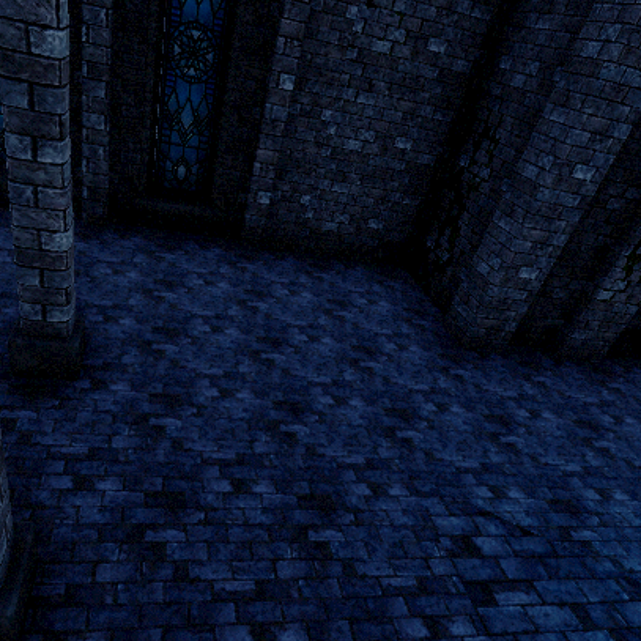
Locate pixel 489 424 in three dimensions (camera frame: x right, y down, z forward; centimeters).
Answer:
(224, 145, 703)

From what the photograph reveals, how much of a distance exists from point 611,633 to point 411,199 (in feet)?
26.9

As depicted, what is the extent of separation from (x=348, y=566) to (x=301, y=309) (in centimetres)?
486

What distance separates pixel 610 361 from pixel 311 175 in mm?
6515

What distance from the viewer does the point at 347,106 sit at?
31.6 feet

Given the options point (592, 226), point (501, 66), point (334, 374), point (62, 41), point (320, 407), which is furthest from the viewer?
point (501, 66)

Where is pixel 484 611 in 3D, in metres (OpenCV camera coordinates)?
(1.44, 2.59, 4.38)

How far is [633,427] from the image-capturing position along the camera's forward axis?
8.01 m

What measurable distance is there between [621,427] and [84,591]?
7.65 m

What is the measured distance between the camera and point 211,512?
4435mm

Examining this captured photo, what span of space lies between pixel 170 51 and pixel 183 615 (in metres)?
8.71

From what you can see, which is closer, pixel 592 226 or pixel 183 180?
pixel 592 226

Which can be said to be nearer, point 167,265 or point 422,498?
point 422,498

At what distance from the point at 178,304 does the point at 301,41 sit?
4772 millimetres

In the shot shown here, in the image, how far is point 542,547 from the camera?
5288mm

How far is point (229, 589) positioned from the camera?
3815mm

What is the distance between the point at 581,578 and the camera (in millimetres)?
5075

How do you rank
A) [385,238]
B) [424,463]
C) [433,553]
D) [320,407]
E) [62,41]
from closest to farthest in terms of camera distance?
[62,41], [433,553], [424,463], [320,407], [385,238]

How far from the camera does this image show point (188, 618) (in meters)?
3.51

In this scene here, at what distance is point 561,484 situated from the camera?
6304 millimetres

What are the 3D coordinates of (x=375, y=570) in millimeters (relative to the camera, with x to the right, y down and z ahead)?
(494, 2277, 4405)

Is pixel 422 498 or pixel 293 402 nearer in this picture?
pixel 422 498

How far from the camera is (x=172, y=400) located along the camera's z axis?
565 centimetres
